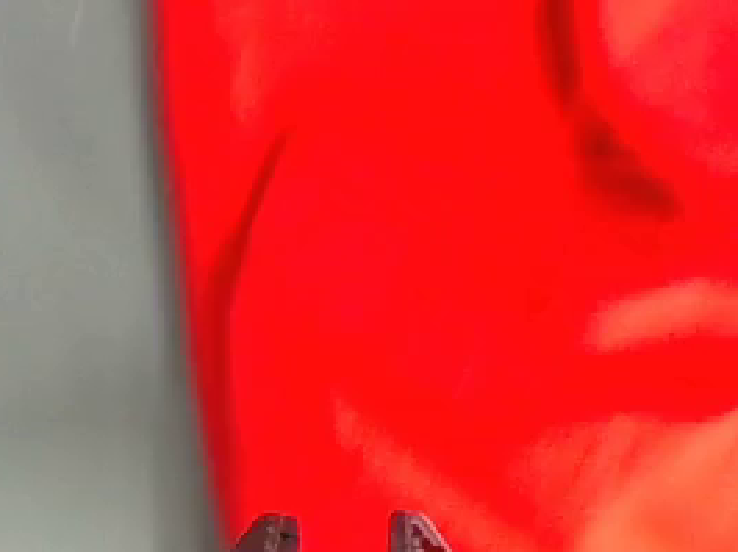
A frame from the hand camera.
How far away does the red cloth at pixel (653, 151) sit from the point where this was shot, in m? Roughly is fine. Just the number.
0.19
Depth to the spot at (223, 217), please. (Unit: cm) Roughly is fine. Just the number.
16
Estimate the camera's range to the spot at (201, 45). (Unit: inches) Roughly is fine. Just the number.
6
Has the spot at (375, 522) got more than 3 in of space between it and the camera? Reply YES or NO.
YES.
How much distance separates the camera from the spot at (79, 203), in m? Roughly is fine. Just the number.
0.16
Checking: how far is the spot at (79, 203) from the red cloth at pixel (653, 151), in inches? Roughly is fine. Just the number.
4
